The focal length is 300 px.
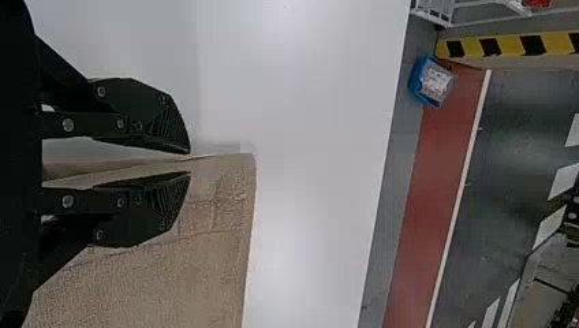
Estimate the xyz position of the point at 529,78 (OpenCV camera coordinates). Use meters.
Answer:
(2.525, -0.888, 3.086)

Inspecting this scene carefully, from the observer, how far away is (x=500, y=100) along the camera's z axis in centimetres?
275.4

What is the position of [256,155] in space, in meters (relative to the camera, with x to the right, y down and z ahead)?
(-0.033, -0.008, 0.295)

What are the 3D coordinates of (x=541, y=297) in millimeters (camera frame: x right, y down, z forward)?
(5715, 3053, 6654)

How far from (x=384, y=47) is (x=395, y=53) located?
22mm

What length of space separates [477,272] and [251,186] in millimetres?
4340

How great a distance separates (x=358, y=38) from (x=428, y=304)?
3264 millimetres

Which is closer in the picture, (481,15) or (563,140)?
(481,15)

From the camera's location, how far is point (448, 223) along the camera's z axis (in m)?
2.708

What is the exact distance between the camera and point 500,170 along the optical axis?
10.653 feet

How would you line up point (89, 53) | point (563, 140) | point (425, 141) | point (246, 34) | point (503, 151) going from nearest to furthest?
point (89, 53) → point (246, 34) → point (425, 141) → point (503, 151) → point (563, 140)

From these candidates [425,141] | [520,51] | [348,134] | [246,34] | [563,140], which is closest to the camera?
[246,34]

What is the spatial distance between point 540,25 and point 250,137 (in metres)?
1.794

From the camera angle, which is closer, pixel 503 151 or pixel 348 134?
pixel 348 134

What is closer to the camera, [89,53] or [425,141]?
[89,53]

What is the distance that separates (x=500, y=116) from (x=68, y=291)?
11.463 feet

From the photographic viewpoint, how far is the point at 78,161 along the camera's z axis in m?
0.206

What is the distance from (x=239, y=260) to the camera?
275 millimetres

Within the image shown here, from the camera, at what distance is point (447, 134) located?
2267 millimetres

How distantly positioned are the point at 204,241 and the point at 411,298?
2.882 metres

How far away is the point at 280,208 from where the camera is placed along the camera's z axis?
32.8 cm

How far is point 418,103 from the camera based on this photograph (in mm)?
1900

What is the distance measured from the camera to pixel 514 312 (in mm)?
5395
